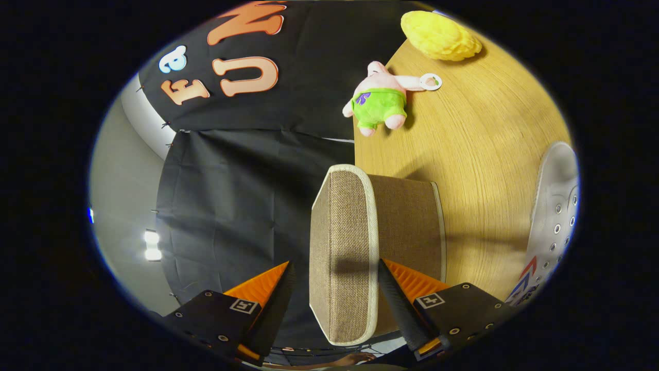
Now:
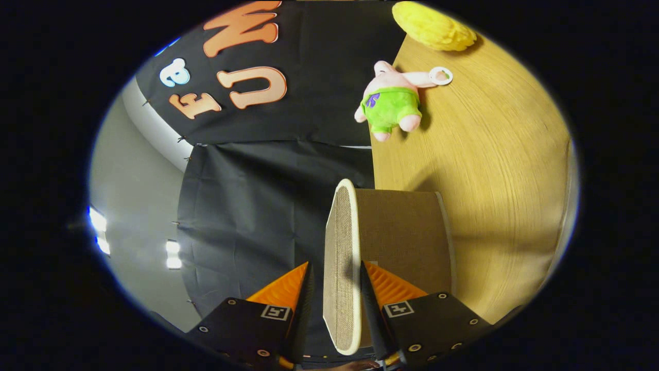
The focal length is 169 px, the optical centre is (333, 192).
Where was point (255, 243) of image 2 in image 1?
[235, 232]
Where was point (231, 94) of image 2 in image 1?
[222, 81]
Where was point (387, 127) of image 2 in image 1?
[373, 124]
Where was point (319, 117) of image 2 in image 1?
[305, 108]
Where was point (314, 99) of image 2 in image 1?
[303, 91]
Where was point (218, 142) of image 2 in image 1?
[202, 129]
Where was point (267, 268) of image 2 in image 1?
[246, 257]
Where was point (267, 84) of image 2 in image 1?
[260, 74]
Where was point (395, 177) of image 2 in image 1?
[376, 170]
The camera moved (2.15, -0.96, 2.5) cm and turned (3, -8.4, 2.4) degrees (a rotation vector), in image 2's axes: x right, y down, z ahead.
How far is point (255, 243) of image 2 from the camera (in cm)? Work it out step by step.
Match in image 1: (235, 232)
Lens distortion: too large to triangulate
Depth ≈ 83.8 cm
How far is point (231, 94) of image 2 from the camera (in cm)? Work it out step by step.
Match in image 1: (222, 81)
Lens distortion: too large to triangulate
Depth ≈ 58.1 cm
